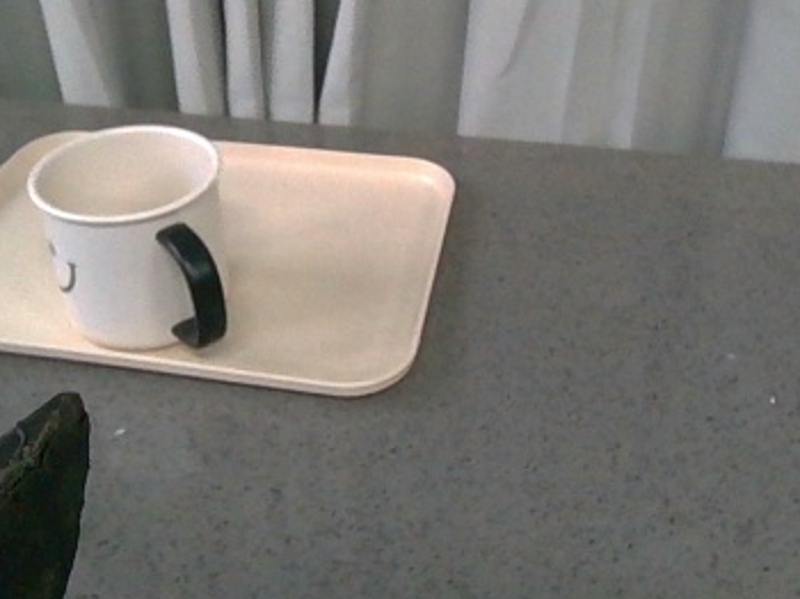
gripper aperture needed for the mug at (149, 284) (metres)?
Roughly 0.083 m.
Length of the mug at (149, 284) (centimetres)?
It's about 11.9 cm long.
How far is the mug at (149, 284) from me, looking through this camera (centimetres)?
I'd say 44.9 cm.
